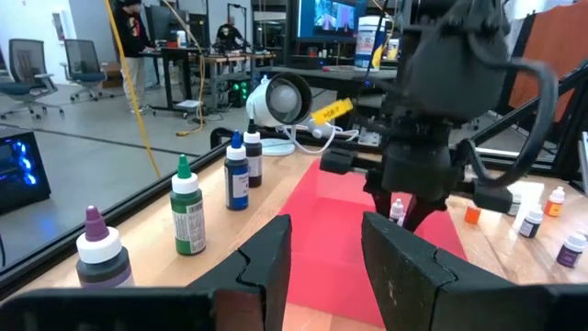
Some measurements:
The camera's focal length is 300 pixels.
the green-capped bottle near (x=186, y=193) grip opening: 32 millimetres
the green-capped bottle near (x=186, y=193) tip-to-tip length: 116 millimetres
